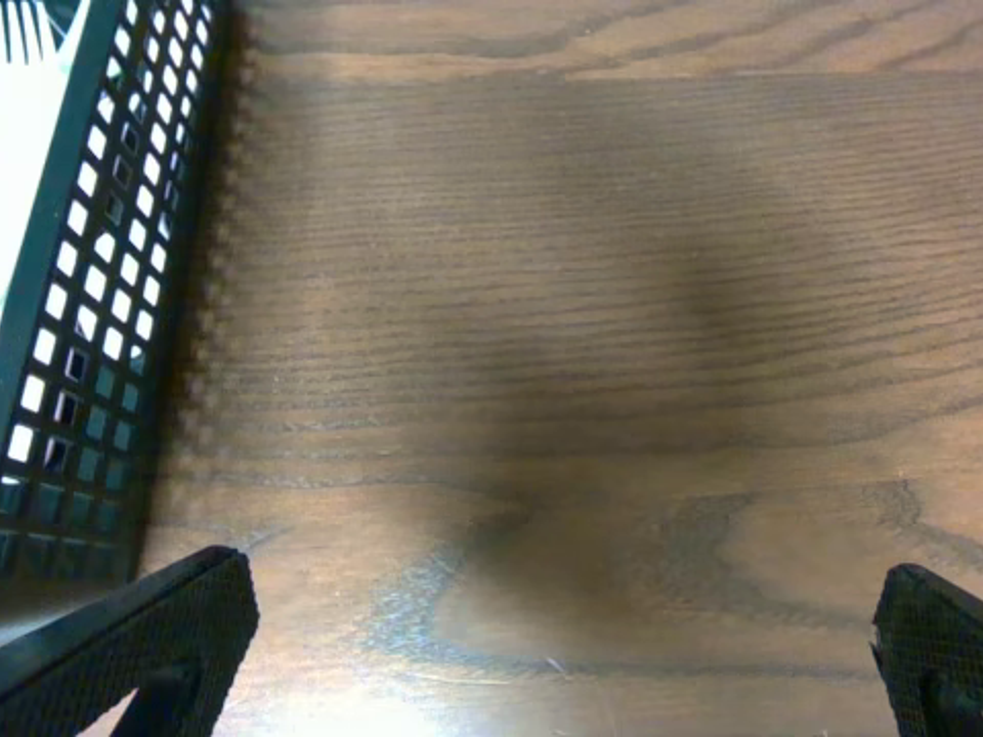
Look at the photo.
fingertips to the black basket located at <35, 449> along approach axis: 2.9 inches
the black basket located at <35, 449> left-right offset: left by 5.3 inches
